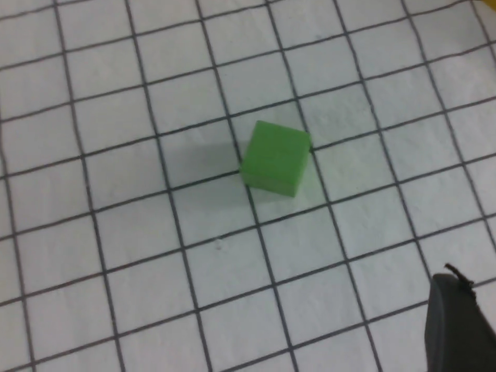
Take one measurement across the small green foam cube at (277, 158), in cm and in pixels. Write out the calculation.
Physical span: about 3.7 cm
Endpoints: (245, 151), (306, 166)
Span in the image = sqrt((306 - 245)^2 + (166 - 151)^2) = 63 px
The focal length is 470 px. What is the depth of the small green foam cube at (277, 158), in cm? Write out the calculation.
Distance from the camera = focal length * physical span / span in the image = 470 * 3.7 / 63 = 27.6 cm
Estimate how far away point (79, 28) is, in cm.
33.5
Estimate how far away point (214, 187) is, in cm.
31.0
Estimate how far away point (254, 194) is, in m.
0.311
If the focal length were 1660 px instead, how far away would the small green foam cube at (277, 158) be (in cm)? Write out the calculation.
Distance from the camera = focal length * physical span / span in the image = 1660 * 3.7 / 63 = 97.5 cm
